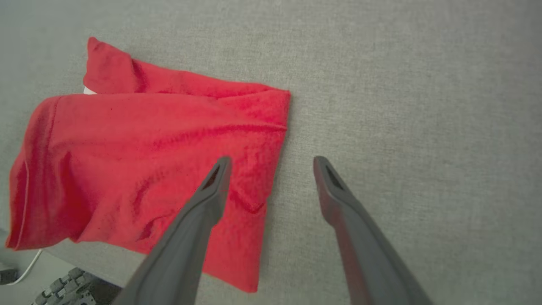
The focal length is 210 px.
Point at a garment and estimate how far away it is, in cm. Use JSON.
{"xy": [148, 148], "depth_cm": 16.9}
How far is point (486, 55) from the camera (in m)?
0.163
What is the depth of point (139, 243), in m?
0.173
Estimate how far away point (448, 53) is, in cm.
16.8
